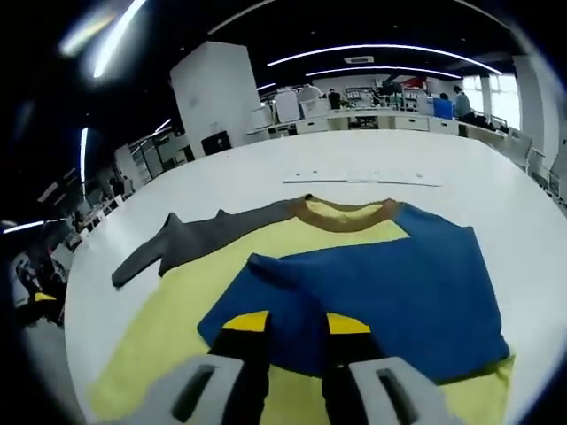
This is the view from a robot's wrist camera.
**Question:** How far off is the surface at x=358, y=217 from the surface at x=215, y=222 in centimetres?
**Answer:** Roughly 20.6 cm

**Question:** Depth of the surface at x=384, y=126 from the viewer in centimetres?
**Answer:** Roughly 333.3 cm

**Question:** camera to the surface at x=215, y=222 longer than camera to the surface at x=231, y=306?
**Answer:** Yes

**Question:** Could you estimate how far the surface at x=358, y=217 is from the camera in centimetres?
**Answer:** Roughly 20.4 cm

**Question:** Need the farther of the surface at x=184, y=125 and the surface at x=228, y=173 from the camera.
**Answer:** The surface at x=184, y=125

